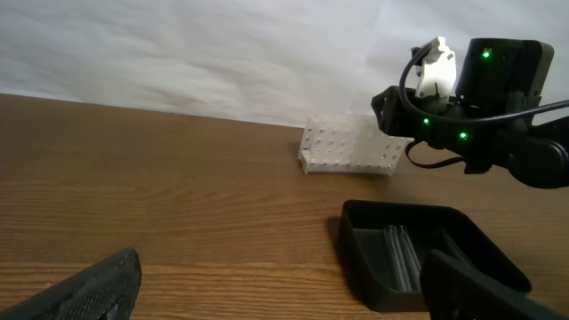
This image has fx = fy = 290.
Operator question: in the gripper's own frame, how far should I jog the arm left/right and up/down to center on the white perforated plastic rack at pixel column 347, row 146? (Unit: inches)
right: 3.7 in, down: 4.9 in
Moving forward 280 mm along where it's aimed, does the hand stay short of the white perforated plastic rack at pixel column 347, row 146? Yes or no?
yes
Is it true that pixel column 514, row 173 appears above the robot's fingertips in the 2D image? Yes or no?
yes
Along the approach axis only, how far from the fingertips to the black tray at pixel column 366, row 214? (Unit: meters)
0.244 m
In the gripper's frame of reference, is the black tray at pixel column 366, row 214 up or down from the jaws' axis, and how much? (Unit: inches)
down: 6.3 in
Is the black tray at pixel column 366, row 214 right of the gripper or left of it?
right
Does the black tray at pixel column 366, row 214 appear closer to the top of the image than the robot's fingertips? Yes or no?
yes
